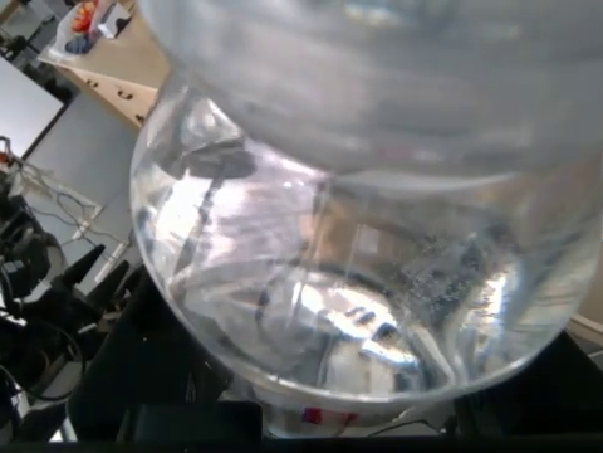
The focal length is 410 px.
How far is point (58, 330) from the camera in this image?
1.714 ft

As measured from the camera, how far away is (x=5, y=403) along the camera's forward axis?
0.511m

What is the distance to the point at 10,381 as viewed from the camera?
0.510 m

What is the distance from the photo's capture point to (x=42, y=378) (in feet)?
1.698

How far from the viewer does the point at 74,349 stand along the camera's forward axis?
53.0 centimetres

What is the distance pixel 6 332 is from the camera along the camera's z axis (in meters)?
0.505

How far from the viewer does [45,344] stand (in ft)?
1.706

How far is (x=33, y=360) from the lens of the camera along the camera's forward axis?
514mm
